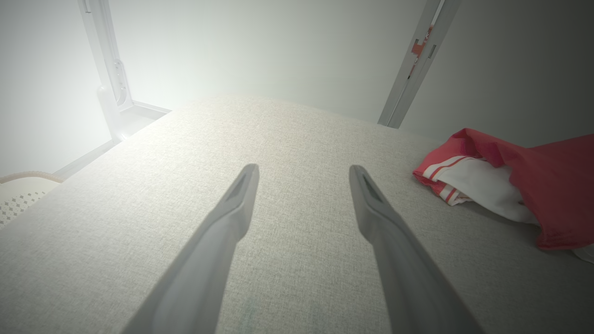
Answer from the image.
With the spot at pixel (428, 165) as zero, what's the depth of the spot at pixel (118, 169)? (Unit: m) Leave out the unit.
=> -0.045
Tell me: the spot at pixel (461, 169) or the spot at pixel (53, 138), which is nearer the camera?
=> spot at pixel (461, 169)
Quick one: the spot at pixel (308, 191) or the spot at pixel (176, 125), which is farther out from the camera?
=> spot at pixel (176, 125)
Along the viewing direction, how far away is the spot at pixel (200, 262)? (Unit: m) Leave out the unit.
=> 0.063
